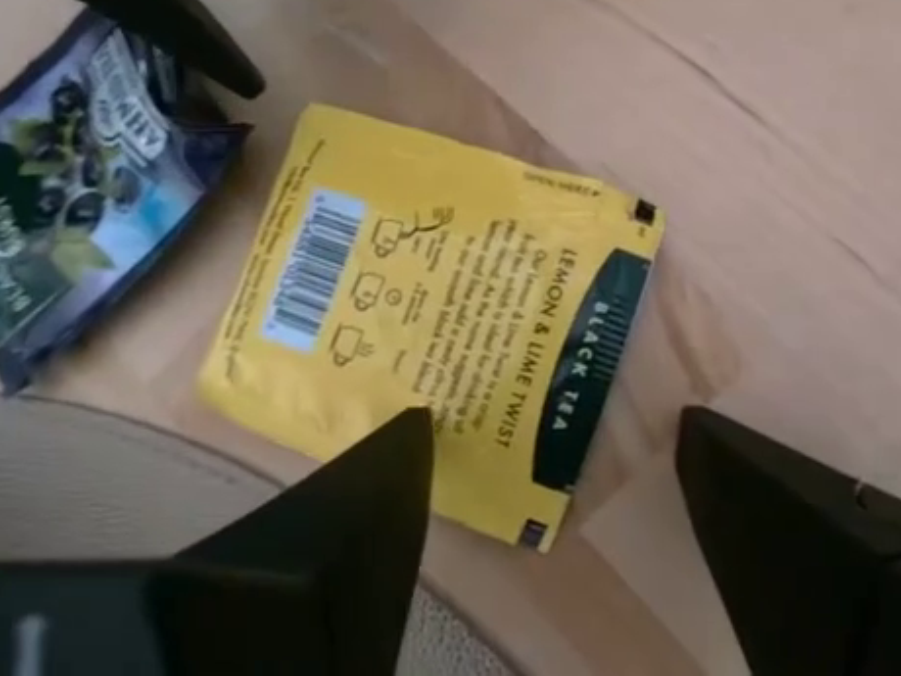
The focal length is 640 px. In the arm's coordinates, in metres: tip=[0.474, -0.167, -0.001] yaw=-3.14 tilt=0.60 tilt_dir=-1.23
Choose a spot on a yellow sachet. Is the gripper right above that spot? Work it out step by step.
Yellow sachet: pixel (443, 312)
Going straight down, the gripper lands at: (561, 439)
Offset right in the image: about -0.019 m
Offset up in the image: about 0.022 m
Image right, in the arm's axes = (cos(yaw), sin(yaw)) = (cos(-3.14), sin(-3.14)) = (-1.000, -0.002)
Image up, in the arm's axes = (-sin(yaw), cos(yaw)) = (0.002, -1.000)
Move = offset right * image right + offset up * image up = -0.019 * (-1.000, -0.002) + 0.022 * (0.002, -1.000) = (0.019, -0.022) m
New position = tip + move = (0.474, -0.167) + (0.019, -0.022) = (0.493, -0.189) m
Length of the move = sqrt(0.019^2 + (-0.022)^2) = 0.029 m
Lined up (within 0.02 m)? 0.029 >= 0.02, so no
